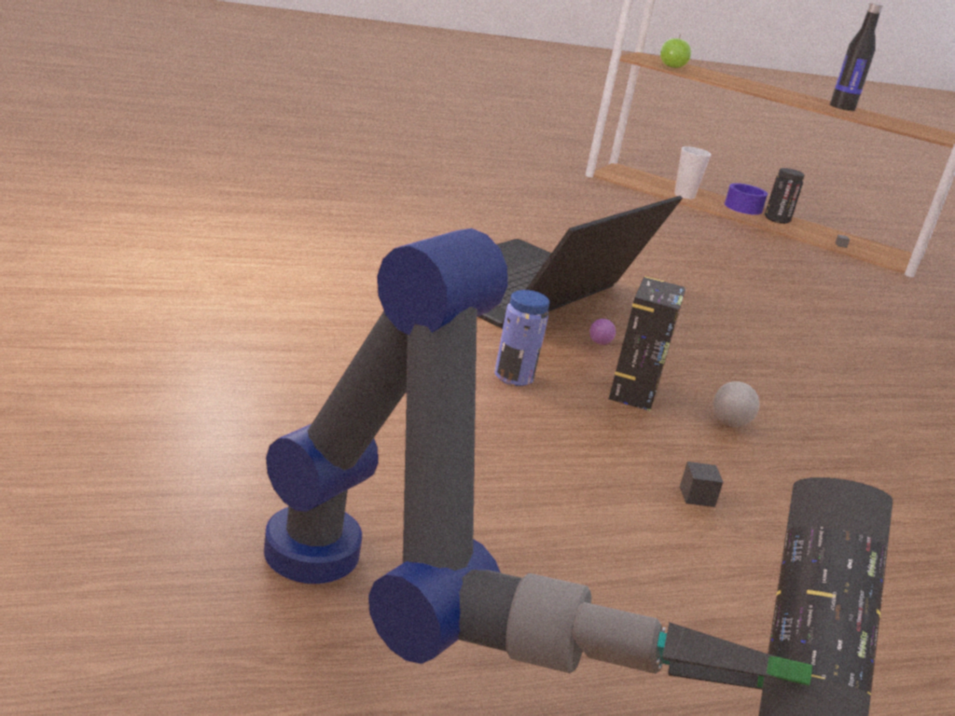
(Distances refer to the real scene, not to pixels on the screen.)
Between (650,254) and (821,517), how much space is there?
1.409 meters

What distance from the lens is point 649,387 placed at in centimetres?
150.2

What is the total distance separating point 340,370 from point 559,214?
949 mm

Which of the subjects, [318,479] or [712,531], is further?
[712,531]

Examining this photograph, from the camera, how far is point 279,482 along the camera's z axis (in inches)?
40.42

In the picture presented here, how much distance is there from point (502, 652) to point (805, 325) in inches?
45.08

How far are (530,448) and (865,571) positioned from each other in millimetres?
644

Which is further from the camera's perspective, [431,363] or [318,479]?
[318,479]

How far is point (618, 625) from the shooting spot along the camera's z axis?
758mm

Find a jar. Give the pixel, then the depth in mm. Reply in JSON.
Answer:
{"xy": [521, 337], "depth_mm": 1475}

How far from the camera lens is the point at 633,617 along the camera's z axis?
0.761 metres

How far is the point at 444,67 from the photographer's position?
137.46 inches

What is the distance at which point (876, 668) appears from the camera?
108.6 centimetres

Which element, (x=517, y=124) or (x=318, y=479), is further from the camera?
(x=517, y=124)

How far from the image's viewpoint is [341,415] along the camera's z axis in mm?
961

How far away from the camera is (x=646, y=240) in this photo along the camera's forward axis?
1.861 meters

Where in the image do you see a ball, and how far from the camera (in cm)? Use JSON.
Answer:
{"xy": [736, 404], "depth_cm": 147.9}

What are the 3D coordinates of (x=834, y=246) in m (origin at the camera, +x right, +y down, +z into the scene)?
(0.831, -0.260, 2.386)

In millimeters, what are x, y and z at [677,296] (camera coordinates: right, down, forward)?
(289, -88, 1481)
